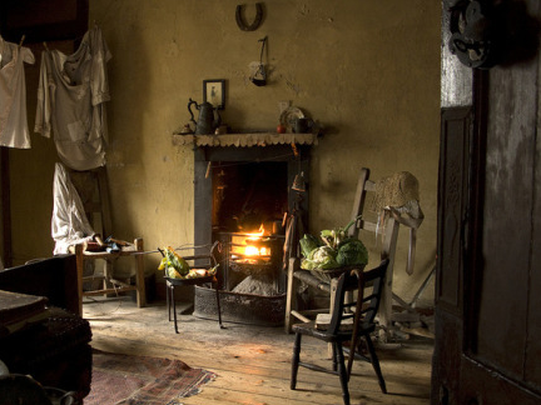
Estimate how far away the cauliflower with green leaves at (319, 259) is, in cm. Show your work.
Edges: (301, 261), (337, 261)
True size ≈ 28.4 cm
Apparent size = 337 − 301 = 36 px
Focal length ≈ 550 px
Distance = focal length × true size ÷ apparent size = 550 × 28.4 ÷ 36 = 433.9 cm
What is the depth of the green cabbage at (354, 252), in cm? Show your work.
Edges: (335, 256), (368, 256)
True size ≈ 26.0 cm
Apparent size = 368 − 335 = 33 px
Distance = focal length × true size ÷ apparent size = 550 × 26.0 ÷ 33 = 433.3 cm
